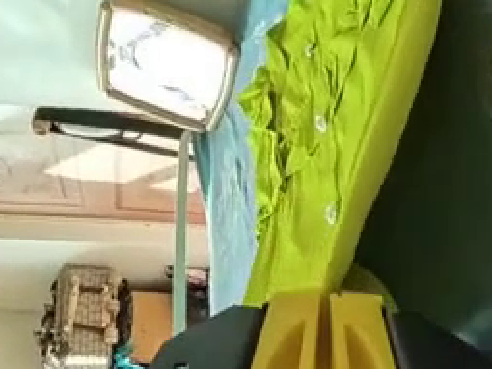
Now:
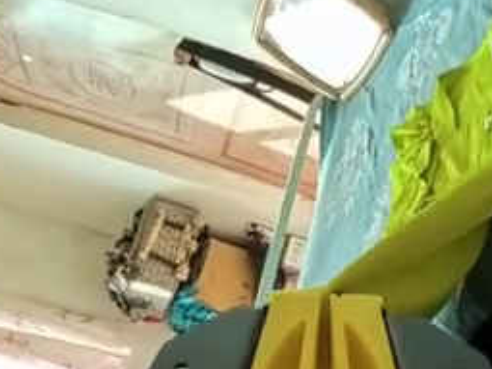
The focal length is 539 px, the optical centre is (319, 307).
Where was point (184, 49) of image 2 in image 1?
[41, 117]
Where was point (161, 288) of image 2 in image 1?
[95, 357]
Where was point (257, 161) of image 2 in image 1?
[153, 205]
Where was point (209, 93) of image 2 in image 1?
[82, 154]
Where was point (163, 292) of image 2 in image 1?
[98, 360]
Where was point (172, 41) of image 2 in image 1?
[28, 113]
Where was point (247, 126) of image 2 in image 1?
[132, 175]
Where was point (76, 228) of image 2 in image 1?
out of view
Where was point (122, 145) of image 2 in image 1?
[17, 225]
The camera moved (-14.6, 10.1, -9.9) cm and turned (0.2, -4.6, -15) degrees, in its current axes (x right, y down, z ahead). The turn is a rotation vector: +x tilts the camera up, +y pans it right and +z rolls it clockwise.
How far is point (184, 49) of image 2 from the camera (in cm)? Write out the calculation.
In image 1: (41, 117)
Lens distortion: too large to triangulate
Depth by eye ≈ 201.7 cm
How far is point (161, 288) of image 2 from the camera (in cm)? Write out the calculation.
In image 1: (95, 357)
Lens distortion: too large to triangulate
Depth by eye ≈ 325.7 cm
